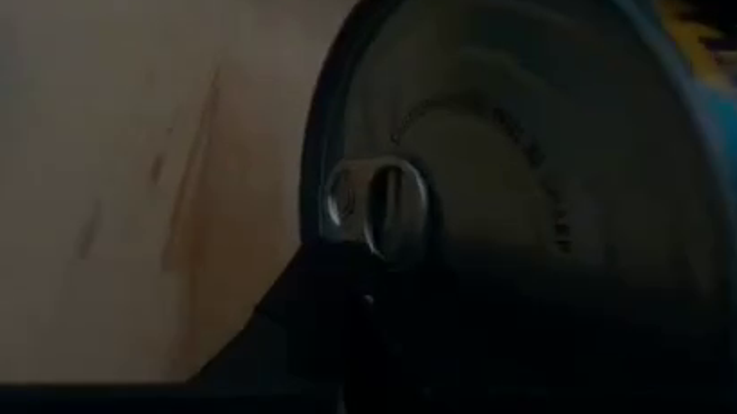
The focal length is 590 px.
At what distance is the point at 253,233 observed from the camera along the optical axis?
0.130m

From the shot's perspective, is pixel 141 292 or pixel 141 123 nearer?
pixel 141 292

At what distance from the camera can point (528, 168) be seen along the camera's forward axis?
85 millimetres

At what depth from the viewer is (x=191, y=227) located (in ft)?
0.407

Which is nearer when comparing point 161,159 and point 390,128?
point 390,128

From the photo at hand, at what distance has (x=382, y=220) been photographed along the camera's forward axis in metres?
0.108

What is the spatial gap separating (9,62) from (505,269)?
12.4 centimetres

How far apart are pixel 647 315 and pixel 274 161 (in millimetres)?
95

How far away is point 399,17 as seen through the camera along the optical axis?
10.3 cm

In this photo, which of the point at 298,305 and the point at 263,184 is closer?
the point at 298,305

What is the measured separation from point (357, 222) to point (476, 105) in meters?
0.033

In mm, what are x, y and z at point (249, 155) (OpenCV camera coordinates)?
(-30, -13, 143)

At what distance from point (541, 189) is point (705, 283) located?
2.4 cm

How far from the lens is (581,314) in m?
0.078

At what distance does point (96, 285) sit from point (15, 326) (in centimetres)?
1.6

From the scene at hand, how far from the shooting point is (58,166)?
120mm

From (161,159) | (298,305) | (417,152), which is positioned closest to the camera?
(298,305)

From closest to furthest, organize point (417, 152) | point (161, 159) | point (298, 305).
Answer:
point (298, 305) < point (417, 152) < point (161, 159)

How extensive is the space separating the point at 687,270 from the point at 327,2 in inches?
6.27

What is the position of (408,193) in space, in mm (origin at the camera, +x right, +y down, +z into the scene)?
(7, -2, 103)

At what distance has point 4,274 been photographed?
0.102 metres

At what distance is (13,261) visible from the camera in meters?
0.104

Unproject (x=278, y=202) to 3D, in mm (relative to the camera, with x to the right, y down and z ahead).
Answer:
(-22, -1, 137)
